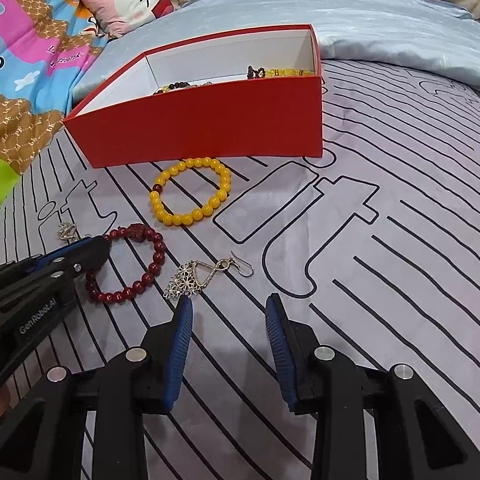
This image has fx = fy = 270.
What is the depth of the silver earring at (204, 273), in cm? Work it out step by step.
Actual size: about 4.9 cm
Edges: (167, 286), (244, 260)
Size in the image = sqrt((244 - 167)^2 + (286 - 260)^2) = 81 px
Distance from the camera = focal length * actual size / size in the image = 270 * 4.9 / 81 = 16.3 cm
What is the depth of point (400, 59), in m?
0.25
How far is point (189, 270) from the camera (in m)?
0.16
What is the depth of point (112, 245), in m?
0.19
